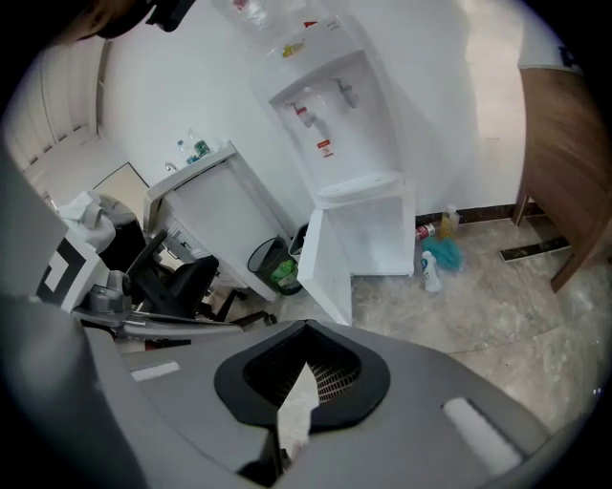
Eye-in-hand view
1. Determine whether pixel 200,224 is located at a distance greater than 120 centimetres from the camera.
no
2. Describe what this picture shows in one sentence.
A tilted fisheye view of a room shows a white water dispenser with its lower door open, a bin and a black chair to its left, and a few bottles and a teal cloth on the marble-like floor to its right, with a grey and black gripper in the foreground.
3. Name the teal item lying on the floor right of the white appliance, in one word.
Cloth
